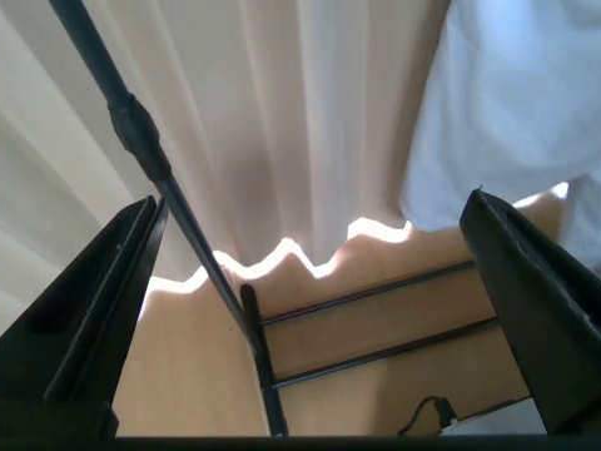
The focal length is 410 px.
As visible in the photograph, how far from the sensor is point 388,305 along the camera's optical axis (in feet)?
3.587

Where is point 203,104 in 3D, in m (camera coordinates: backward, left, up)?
(-0.560, 0.135, 0.168)

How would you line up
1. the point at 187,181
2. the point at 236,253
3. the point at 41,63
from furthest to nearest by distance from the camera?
the point at 236,253 → the point at 187,181 → the point at 41,63

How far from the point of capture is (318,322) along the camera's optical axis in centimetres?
108.3

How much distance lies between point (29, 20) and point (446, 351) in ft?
3.405

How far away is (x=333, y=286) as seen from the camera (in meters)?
1.128

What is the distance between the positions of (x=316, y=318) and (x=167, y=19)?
82.2 cm

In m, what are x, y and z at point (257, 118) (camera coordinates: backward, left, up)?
(-0.593, 0.064, 0.157)

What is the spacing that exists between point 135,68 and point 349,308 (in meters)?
0.809

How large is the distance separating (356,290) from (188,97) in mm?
739

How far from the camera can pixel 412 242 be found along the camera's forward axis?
117.2 cm

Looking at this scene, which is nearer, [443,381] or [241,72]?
[241,72]

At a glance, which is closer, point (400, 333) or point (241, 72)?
point (241, 72)

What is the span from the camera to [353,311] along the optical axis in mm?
1092

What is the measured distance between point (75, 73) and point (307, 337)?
809mm

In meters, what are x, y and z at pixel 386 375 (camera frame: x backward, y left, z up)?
(-1.010, -0.210, -0.369)

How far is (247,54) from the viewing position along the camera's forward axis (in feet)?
1.639

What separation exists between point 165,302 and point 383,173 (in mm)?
703

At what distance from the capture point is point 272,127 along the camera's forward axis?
0.598 m

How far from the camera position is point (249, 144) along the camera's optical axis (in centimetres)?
63.9

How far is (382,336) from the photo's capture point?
1.056 meters

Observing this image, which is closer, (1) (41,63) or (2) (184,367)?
(1) (41,63)

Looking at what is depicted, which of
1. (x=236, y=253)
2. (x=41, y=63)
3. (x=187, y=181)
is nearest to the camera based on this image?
(x=41, y=63)
